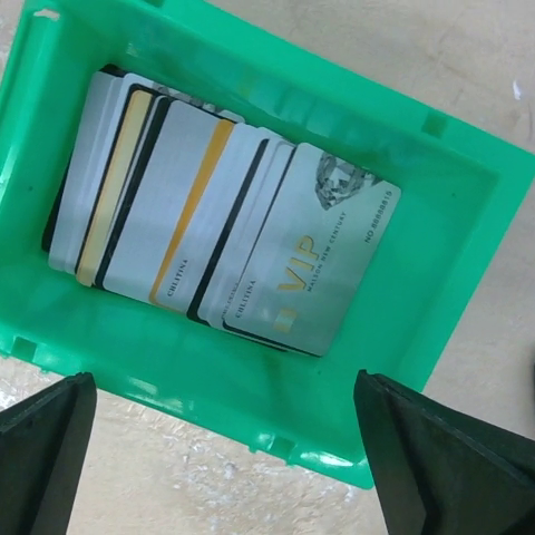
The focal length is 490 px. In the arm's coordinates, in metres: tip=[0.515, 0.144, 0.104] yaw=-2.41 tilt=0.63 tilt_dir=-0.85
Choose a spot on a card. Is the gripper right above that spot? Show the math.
Card: at (336, 203)
Going straight down, the gripper lands at: (222, 347)
Gap right in the picture ≈ 0.049 m
Gap up in the picture ≈ 0.059 m
Picture right, in the arm's axes = (cos(yaw), sin(yaw)) = (cos(-2.41), sin(-2.41)) = (-0.744, -0.668)
Picture up, in the arm's axes = (-sin(yaw), cos(yaw)) = (0.668, -0.744)
Move = gap right × picture right + gap up × picture up = 0.049 × (-0.744, -0.668) + 0.059 × (0.668, -0.744) = (0.003, -0.077) m
Goal = tip + move = (0.515, 0.144) + (0.003, -0.077) = (0.518, 0.067) m
Distance to move = √(0.003² + (-0.077)²) = 0.077 m
Lined up (within 0.02 m)? 0.077 ≥ 0.02, so no
